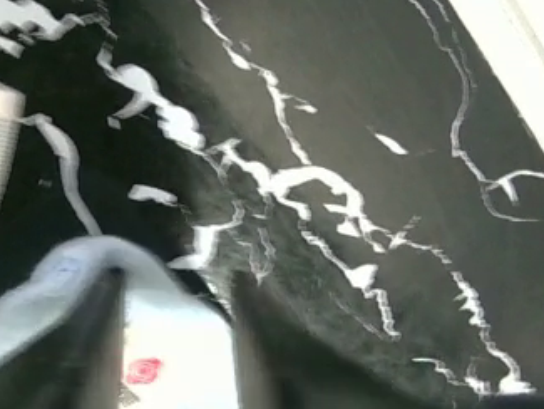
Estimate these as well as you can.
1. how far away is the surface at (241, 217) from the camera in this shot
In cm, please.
Depth: 18.3 centimeters.
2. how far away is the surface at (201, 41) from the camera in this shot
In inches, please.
6.6 inches.
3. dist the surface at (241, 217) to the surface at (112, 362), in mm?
Estimated: 73 millimeters.
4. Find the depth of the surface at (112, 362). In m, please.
Roughly 0.117 meters.
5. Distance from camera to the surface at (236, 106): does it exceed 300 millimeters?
No
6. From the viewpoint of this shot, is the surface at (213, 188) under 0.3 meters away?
Yes
